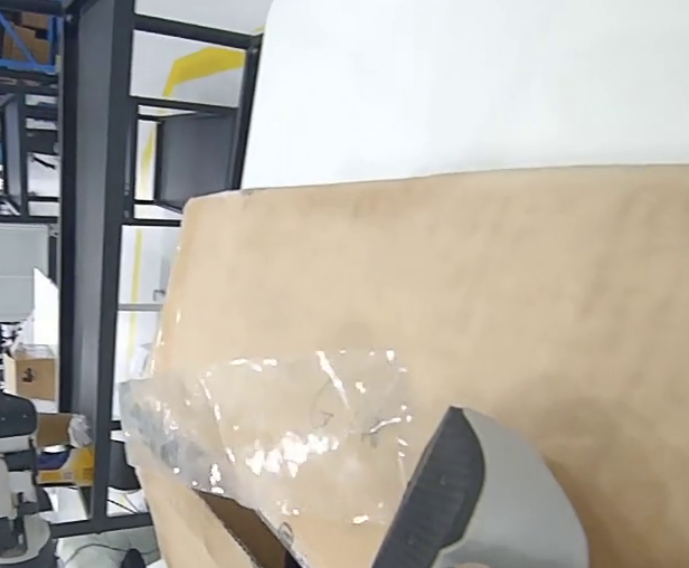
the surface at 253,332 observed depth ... 9.0 in
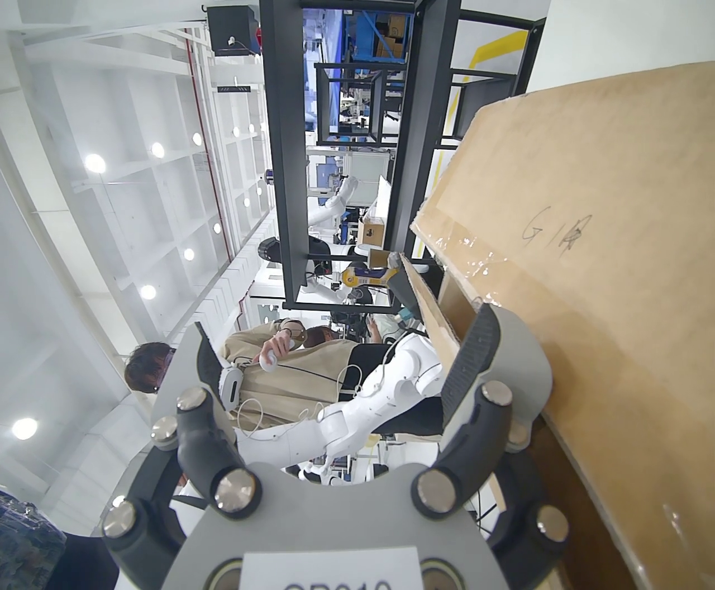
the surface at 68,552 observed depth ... 13.4 in
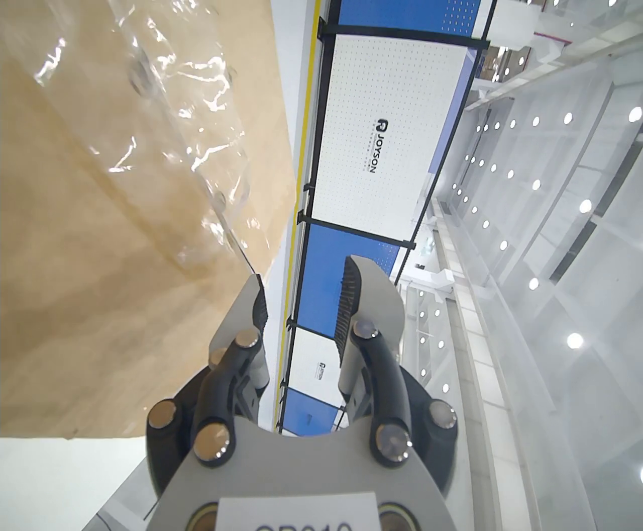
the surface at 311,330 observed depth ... 130.5 in
